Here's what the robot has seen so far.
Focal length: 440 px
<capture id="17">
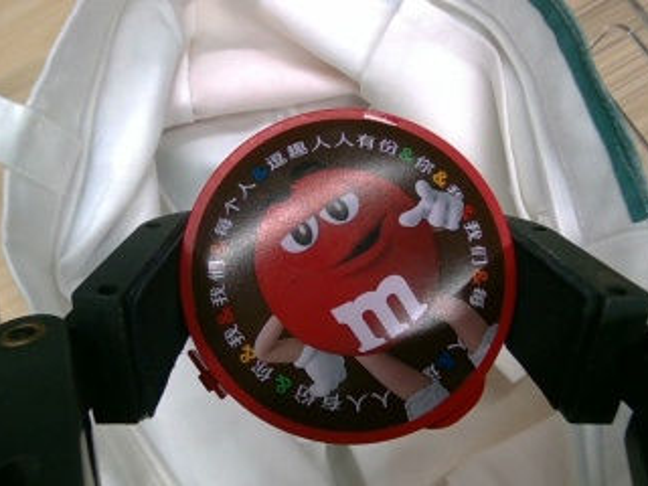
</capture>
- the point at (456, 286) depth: 3.0 in
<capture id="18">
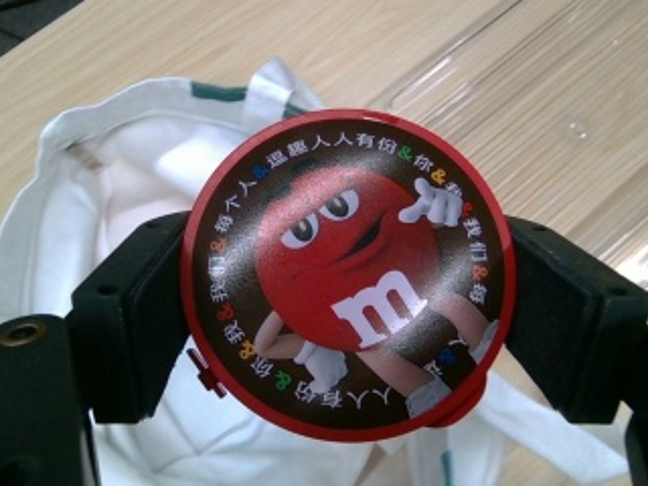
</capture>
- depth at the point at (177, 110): 10.1 in
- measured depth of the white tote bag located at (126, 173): 11.6 in
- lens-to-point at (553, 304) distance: 3.0 in
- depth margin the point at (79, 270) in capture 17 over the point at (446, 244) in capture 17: 4.3 in
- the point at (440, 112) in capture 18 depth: 12.7 in
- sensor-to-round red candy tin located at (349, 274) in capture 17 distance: 2.9 in
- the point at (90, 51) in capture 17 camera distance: 6.9 in
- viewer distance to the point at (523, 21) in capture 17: 7.4 in
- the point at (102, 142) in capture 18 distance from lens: 10.6 in
